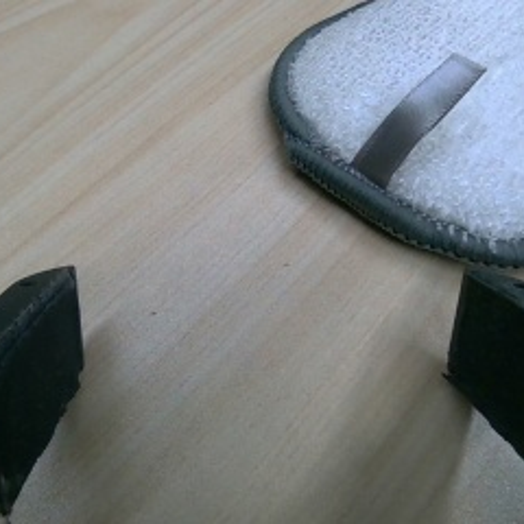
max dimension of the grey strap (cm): 3.7
